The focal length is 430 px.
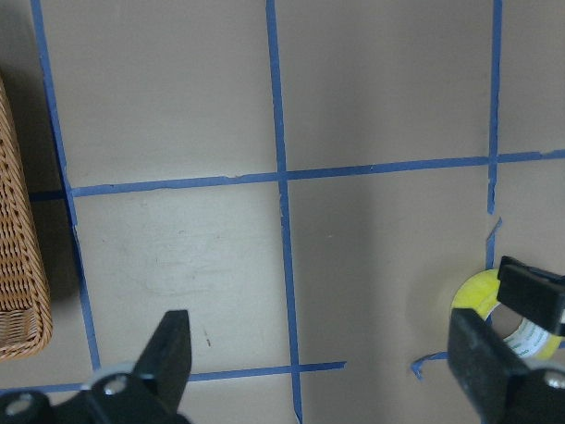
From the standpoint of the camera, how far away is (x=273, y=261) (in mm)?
502

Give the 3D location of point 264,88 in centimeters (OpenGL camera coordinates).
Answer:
(-2.0, 13.2, -46.4)

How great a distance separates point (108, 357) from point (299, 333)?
0.230m

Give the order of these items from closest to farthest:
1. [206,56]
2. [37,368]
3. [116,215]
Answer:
[206,56] < [116,215] < [37,368]

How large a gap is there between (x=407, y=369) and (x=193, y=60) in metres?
0.441

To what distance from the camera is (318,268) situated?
506mm

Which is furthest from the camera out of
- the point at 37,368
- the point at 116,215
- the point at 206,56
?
the point at 37,368

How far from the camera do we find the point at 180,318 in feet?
0.441

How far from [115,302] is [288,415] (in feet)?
0.834

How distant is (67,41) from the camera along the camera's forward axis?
1.475ft

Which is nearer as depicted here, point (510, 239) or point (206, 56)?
point (206, 56)

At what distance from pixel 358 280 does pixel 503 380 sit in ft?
1.333

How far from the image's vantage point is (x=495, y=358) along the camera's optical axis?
11.0 cm

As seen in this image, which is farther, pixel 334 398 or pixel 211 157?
pixel 334 398

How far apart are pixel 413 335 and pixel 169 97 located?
39.7 centimetres

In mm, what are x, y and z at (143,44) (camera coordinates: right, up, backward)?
(-144, 174, -452)

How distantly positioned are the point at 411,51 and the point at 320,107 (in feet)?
0.370

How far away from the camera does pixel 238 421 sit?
1.777ft

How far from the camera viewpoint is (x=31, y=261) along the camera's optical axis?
1.402ft

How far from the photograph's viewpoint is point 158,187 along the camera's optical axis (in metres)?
0.482

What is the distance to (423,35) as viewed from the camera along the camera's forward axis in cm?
45.8

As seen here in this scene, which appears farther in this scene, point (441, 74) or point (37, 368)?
point (37, 368)

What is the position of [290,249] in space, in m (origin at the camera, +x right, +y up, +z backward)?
(0.010, -0.043, -0.500)
